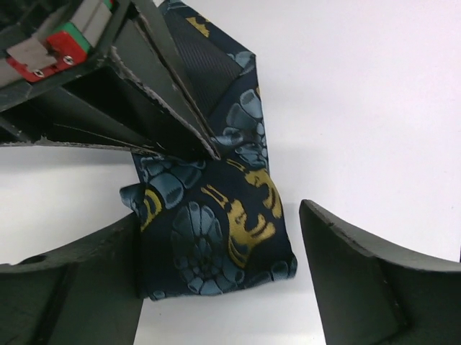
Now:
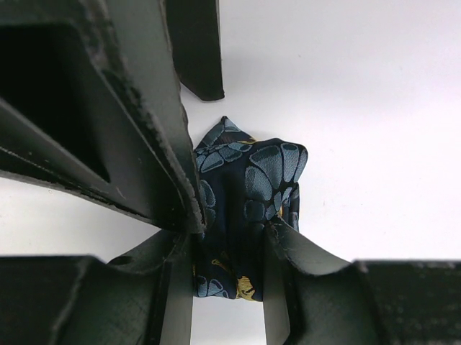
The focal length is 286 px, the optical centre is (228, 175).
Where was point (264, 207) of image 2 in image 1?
moved
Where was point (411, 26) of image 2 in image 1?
out of view
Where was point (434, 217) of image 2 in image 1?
[400, 137]
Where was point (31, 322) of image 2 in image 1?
on the gripper
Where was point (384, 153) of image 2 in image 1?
[349, 67]
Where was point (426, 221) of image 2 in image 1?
[392, 140]
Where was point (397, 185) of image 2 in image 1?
[363, 101]
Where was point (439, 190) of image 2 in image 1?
[404, 108]
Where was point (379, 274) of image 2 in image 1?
on the gripper
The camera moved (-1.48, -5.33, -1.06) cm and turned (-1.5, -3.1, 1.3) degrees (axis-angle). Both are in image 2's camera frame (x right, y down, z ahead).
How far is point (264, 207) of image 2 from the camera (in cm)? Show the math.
In image 1: it moved, so can't triangulate
Estimated depth ~ 12.5 cm
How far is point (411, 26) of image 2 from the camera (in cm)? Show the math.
In image 1: out of view, so can't triangulate
Estimated depth ~ 15.2 cm
